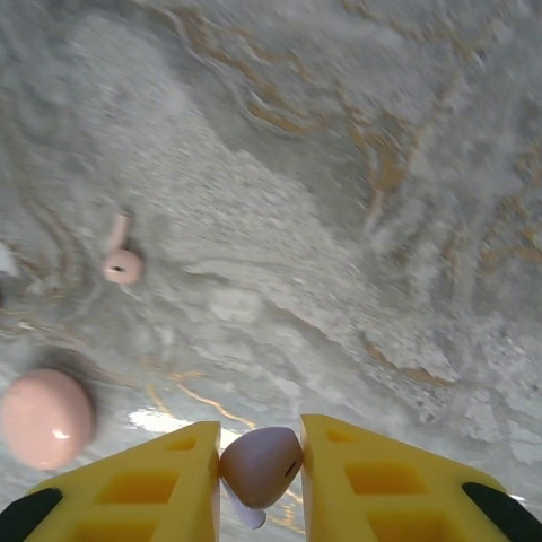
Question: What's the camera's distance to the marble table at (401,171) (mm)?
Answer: 167mm

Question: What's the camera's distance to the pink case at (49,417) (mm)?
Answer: 207mm

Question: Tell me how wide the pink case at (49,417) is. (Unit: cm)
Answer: 4.7cm

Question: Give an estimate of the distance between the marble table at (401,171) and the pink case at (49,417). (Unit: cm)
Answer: 19.1cm

